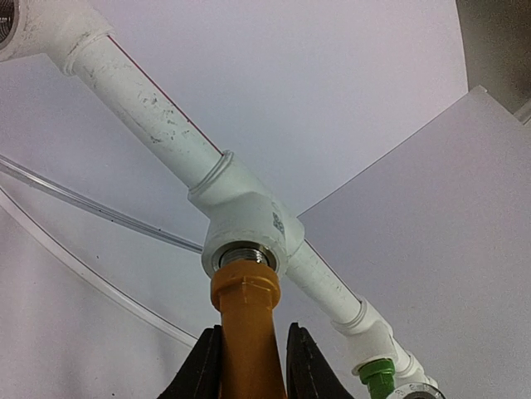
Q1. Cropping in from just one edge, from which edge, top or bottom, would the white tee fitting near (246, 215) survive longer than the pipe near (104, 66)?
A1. Top

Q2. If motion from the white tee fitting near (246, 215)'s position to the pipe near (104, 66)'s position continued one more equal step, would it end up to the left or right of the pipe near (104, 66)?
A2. Left

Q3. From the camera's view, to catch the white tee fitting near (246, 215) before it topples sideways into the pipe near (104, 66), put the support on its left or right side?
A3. Left

